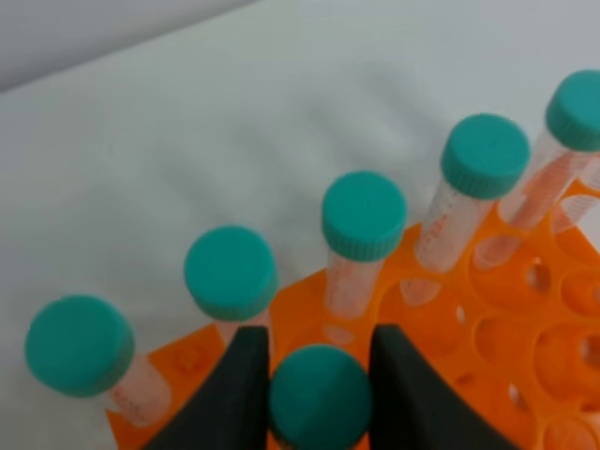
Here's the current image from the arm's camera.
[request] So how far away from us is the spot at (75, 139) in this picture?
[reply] Around 0.28 metres.
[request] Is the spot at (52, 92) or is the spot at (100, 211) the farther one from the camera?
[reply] The spot at (52, 92) is the more distant one.
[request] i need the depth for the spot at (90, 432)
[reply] It's 0.22 metres away.
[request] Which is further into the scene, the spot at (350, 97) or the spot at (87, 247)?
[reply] The spot at (350, 97) is deeper.
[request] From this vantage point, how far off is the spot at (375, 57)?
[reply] Its depth is about 0.32 metres.
